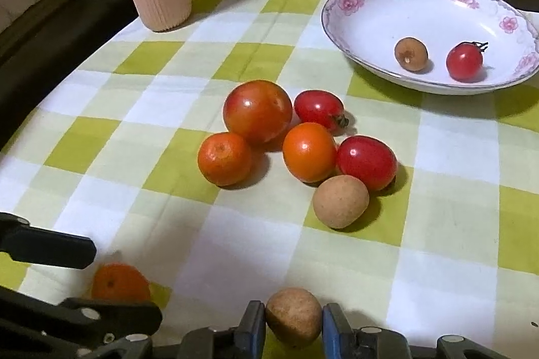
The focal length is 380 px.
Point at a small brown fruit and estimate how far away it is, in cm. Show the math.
Location: (292, 310)
Edge pixels: (273, 294), (315, 337)
Apparent size = sqrt((315 - 273)^2 + (337 - 294)^2) = 60 px
Actual size ≈ 2.3 cm
Distance from the camera = focal length * actual size / apparent size = 380 * 2.3 / 60 = 14.6 cm
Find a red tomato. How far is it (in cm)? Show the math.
Location: (362, 156)
Edge pixels: (341, 144), (393, 177)
Apparent size = sqrt((393 - 341)^2 + (177 - 144)^2) = 62 px
Actual size ≈ 3.4 cm
Distance from the camera = focal length * actual size / apparent size = 380 * 3.4 / 62 = 20.8 cm
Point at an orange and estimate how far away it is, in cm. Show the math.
Location: (309, 147)
Edge pixels: (284, 162), (334, 142)
Apparent size = sqrt((334 - 284)^2 + (162 - 142)^2) = 54 px
Actual size ≈ 3.1 cm
Distance from the camera = focal length * actual size / apparent size = 380 * 3.1 / 54 = 21.8 cm
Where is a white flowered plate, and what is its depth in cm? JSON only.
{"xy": [379, 10], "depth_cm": 30.0}
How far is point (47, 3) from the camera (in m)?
0.295
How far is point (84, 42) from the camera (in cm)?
36.2
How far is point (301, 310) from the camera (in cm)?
13.8
